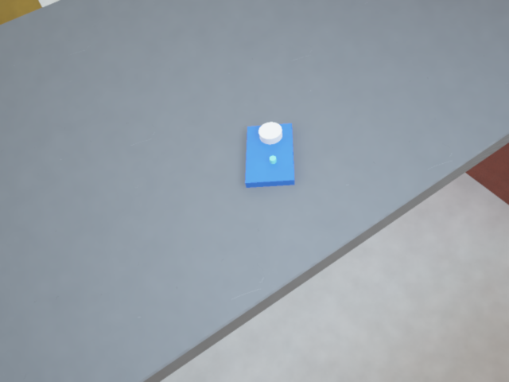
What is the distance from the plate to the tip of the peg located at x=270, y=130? About 1.1 cm.
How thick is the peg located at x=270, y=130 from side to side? About 3.2 cm.
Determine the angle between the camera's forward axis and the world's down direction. About 37°.
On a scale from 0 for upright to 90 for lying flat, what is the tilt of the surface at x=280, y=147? About 90°.
